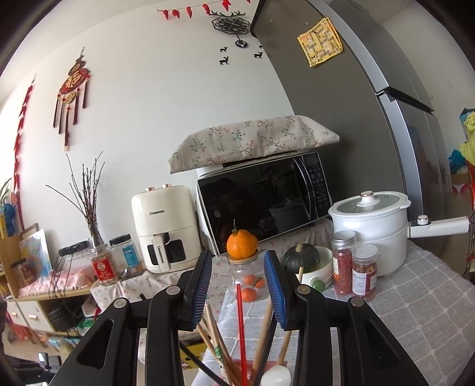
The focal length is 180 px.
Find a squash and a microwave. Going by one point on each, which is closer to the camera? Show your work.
Squash: at (303, 261), depth ~ 40.5 cm
Microwave: at (264, 202), depth ~ 57.1 cm
Compare the depths: 40.5 < 57.1
Closer to the camera: squash
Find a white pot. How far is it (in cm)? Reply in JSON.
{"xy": [371, 226], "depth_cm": 31.3}
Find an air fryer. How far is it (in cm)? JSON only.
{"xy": [163, 226], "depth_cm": 55.2}
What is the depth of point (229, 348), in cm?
28.4
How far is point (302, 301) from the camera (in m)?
0.070
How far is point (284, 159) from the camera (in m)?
0.572
